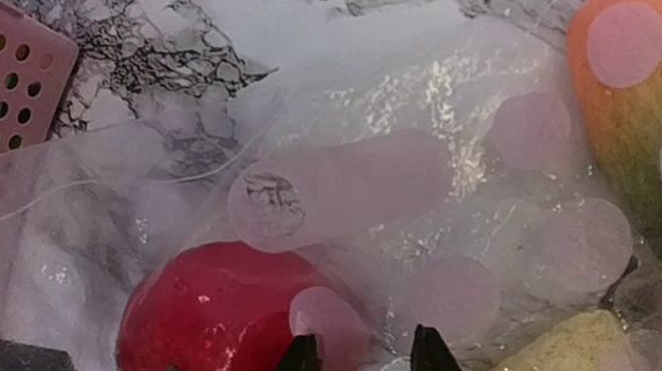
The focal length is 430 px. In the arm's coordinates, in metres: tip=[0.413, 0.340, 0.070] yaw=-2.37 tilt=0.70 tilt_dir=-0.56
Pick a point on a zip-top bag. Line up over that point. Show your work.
Zip-top bag: pixel (439, 125)
Spot straight below the gripper: (390, 308)
Offset right in the image ≈ 0.019 m
Offset up in the image ≈ 0.065 m
Image right, in the arm's axes = (cos(yaw), sin(yaw)) = (cos(-2.37), sin(-2.37)) = (-0.717, -0.697)
Image up, in the arm's axes = (-sin(yaw), cos(yaw)) = (0.697, -0.717)
Move = offset right × image right + offset up × image up = 0.019 × (-0.717, -0.697) + 0.065 × (0.697, -0.717) = (0.032, -0.060) m
Goal = tip + move = (0.413, 0.340) + (0.032, -0.060) = (0.445, 0.280) m
Length of the move = √(0.032² + (-0.060)²) = 0.068 m
Lined up already (within 0.02 m)? 0.068 ≥ 0.02, so no
